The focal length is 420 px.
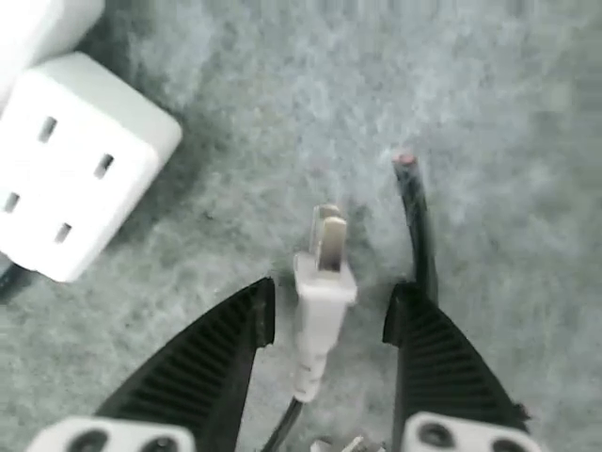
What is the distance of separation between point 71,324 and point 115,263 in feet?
0.095

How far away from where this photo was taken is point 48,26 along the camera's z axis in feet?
0.279

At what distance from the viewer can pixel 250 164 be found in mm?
115

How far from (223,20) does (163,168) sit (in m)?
0.041

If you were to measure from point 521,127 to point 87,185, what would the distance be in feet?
0.348

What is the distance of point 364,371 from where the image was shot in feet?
0.466

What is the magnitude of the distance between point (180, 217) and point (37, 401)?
9.3 centimetres

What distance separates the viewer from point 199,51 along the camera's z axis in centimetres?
10.3

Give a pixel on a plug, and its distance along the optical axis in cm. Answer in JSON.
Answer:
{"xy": [324, 274], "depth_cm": 12.1}

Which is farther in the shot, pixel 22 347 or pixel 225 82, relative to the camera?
pixel 22 347

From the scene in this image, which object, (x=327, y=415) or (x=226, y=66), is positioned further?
(x=327, y=415)

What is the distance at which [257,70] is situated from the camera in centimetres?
10.4

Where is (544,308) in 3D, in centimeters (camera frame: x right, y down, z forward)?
(7.2, 2.5, 13.1)

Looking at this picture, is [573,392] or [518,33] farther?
[573,392]

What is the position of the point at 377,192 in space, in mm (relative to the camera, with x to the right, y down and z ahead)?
(19, -9, 117)

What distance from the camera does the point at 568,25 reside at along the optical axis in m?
0.099

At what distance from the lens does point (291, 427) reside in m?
0.153

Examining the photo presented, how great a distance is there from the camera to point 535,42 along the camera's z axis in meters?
0.101
